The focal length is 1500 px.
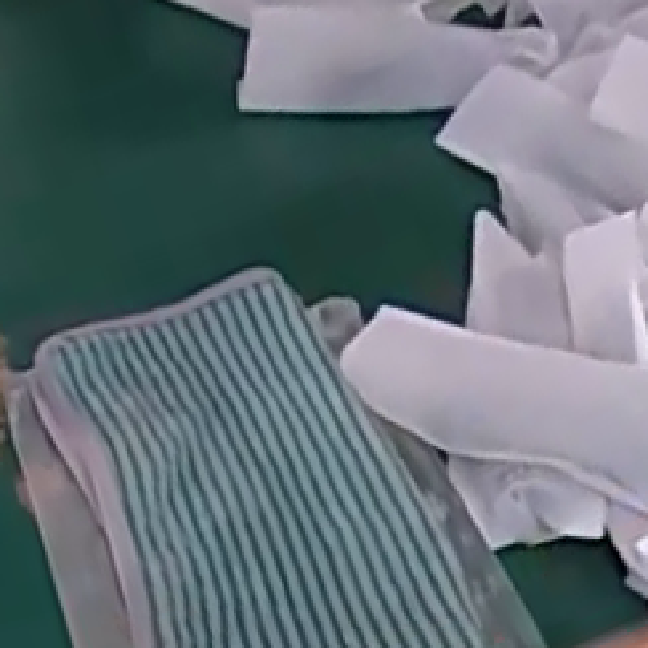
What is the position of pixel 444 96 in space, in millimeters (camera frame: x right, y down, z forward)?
(56, -106, 712)

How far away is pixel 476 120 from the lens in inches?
26.27

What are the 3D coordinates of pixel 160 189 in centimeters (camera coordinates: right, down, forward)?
(-8.5, -7.0, 77.7)

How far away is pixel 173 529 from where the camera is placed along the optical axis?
52.1cm

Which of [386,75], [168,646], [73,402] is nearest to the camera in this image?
[168,646]

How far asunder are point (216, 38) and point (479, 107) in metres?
0.142

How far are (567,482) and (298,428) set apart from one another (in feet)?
0.332

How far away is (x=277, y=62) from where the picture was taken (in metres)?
0.688

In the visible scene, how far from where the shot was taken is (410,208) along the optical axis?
2.495 ft

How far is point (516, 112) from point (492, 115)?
11mm

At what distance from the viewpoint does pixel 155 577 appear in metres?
0.502

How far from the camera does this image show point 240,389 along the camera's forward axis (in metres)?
0.572

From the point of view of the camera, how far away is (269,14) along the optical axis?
2.244 ft

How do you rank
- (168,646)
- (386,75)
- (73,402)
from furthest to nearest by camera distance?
(386,75)
(73,402)
(168,646)

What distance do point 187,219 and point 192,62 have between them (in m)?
0.100

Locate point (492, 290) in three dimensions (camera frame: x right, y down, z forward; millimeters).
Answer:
(66, -13, 597)

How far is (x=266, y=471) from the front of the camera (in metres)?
0.545

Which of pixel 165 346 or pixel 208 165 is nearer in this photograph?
pixel 165 346

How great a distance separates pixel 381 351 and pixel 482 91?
17.2 cm

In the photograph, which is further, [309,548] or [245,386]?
[245,386]

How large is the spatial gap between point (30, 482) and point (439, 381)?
152mm

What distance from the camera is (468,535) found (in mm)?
529
